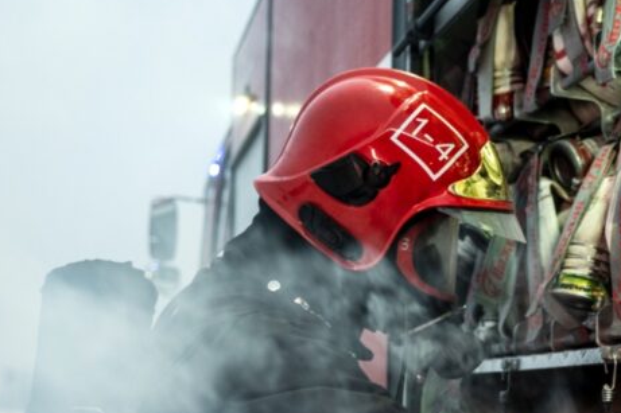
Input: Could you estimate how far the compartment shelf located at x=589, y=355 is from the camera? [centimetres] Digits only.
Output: 168.3
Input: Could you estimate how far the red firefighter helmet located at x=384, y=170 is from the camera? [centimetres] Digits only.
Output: 163.9
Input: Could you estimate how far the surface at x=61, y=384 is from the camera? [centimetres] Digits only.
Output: 151.3
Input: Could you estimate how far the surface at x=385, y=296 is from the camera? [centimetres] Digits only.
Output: 167.1
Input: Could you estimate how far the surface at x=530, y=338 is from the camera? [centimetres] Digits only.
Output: 193.6
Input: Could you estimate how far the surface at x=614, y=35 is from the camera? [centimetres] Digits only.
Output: 174.3
